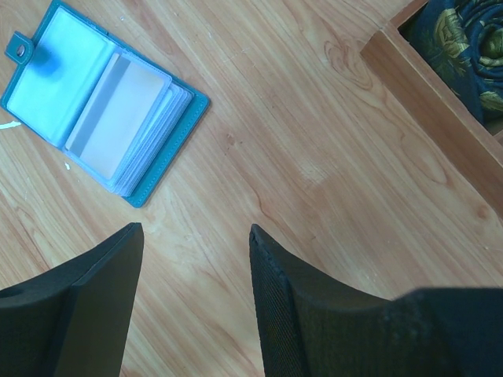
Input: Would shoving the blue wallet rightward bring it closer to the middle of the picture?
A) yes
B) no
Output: A) yes
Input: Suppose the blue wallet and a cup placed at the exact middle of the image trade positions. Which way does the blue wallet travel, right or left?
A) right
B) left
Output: A) right
